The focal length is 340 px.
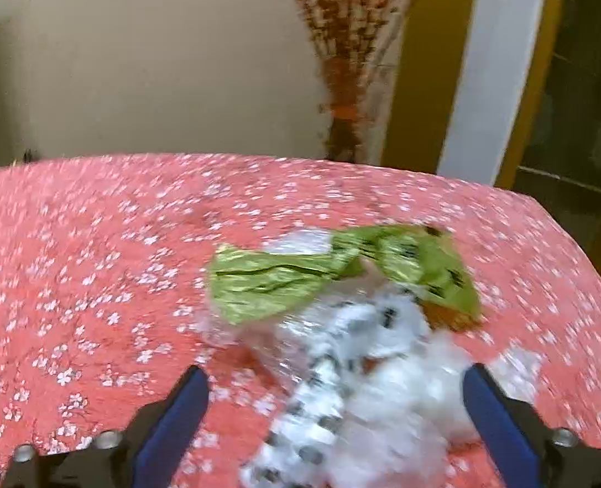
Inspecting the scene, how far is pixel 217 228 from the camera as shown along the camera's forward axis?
11.80 inches

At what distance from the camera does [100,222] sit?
1.000 ft

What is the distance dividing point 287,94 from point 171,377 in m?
0.78

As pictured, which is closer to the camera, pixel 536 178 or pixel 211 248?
pixel 211 248

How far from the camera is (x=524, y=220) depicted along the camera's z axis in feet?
1.20

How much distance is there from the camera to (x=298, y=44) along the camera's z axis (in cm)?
73.4

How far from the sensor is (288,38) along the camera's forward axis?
2.378ft

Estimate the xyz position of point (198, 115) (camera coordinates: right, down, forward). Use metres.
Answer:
(-0.278, -0.348, 0.841)

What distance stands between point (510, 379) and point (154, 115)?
96.6 cm

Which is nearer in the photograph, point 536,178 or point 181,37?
point 181,37

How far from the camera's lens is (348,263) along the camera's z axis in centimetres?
20.1

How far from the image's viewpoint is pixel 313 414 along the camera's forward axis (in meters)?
0.14

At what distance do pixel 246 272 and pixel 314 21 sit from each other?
1.323 ft

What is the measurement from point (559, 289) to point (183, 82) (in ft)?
2.96

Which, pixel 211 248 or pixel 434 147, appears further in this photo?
pixel 434 147

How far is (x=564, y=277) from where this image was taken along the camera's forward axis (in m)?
0.27

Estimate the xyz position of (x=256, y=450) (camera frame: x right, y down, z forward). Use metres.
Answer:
(-0.024, 0.100, 0.145)
